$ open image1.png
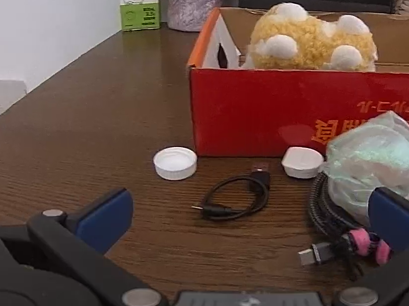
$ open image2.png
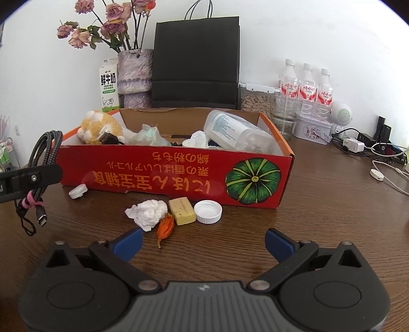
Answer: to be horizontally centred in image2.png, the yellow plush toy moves right.
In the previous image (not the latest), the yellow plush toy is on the right.
